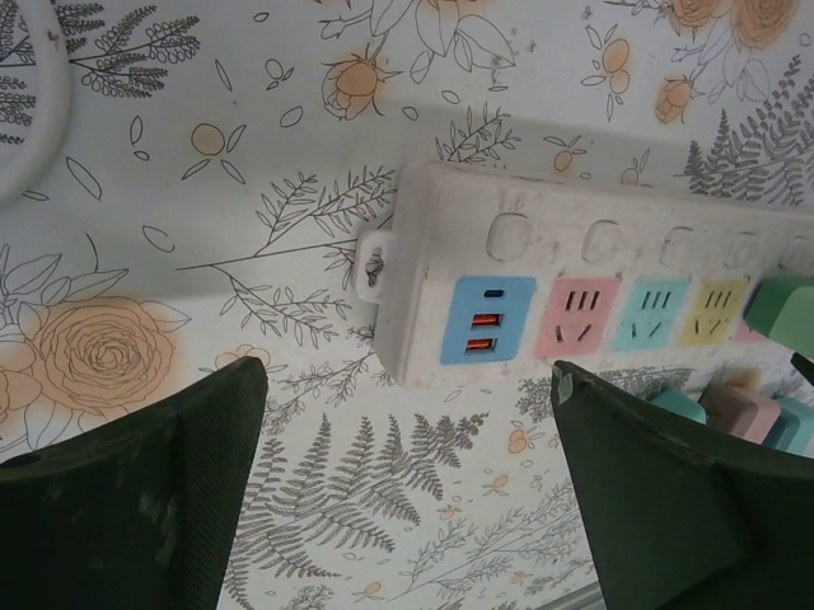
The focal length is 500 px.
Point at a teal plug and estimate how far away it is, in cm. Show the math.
Position in the image: (781, 310)
Edges: (779, 278), (779, 342)
Apparent size = 342 - 278 = 64 px
True size: about 2.9 cm
Depth = focal length * true size / apparent size = 500 * 2.9 / 64 = 22.7 cm
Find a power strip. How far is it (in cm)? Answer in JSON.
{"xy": [510, 276], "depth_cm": 17.3}
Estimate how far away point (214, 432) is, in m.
0.111
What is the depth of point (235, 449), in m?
0.124
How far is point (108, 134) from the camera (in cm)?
13.6
